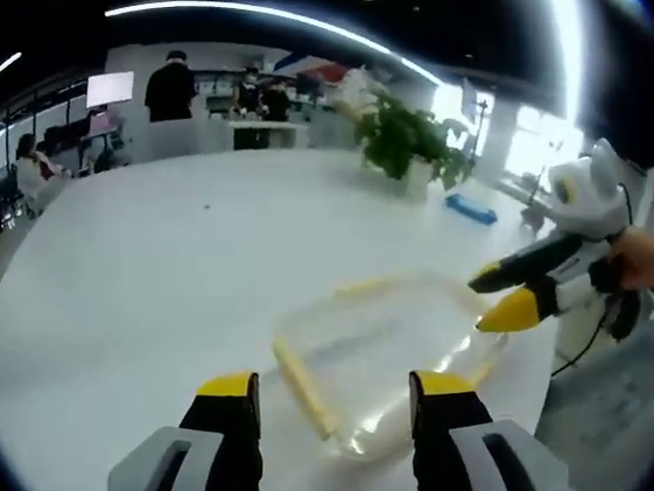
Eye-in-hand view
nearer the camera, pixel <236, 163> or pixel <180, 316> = Pixel <180, 316>.
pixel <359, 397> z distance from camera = 18.1 cm.
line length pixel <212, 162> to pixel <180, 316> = 76.3 cm.
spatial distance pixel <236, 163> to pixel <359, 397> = 86.0 cm.
